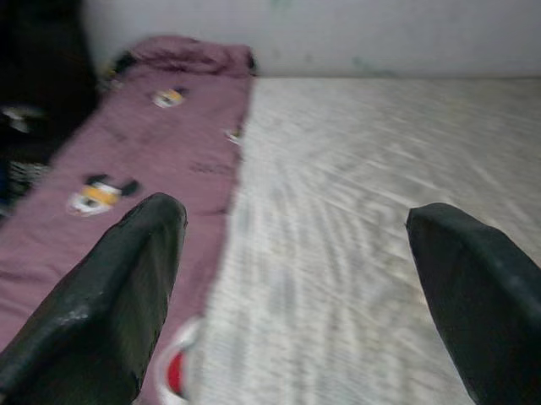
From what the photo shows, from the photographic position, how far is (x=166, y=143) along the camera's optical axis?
84.2 cm

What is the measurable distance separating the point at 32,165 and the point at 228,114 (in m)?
0.598

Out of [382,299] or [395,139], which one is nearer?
[382,299]

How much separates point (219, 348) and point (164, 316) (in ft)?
1.352

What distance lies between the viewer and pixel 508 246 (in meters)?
0.070

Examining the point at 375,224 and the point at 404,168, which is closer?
the point at 375,224

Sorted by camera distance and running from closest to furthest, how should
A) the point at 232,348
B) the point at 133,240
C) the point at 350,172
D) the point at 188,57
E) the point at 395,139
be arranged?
the point at 133,240 → the point at 232,348 → the point at 350,172 → the point at 395,139 → the point at 188,57

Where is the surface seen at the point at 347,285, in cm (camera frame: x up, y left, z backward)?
(-13.7, -12.2, -54.1)

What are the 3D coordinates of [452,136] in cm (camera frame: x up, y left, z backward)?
(17.0, -49.4, -93.1)

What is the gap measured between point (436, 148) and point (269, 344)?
68.1cm

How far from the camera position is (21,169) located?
39.67 inches

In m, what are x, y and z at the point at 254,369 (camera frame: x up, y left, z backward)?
(-0.218, 0.020, -0.438)

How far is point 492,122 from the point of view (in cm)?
100.2

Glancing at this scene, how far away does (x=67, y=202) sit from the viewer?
2.242 feet

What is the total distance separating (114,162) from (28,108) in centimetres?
43.6

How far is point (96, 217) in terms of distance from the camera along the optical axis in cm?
64.4

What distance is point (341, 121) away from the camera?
99.2 centimetres

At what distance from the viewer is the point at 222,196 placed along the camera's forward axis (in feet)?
2.283

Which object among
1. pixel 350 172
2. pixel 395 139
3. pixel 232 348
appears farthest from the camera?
pixel 395 139

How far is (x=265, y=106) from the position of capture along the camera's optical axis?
1.067 m

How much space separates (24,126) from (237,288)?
914 mm

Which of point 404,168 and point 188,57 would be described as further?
point 188,57

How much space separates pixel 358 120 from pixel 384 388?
29.48 inches
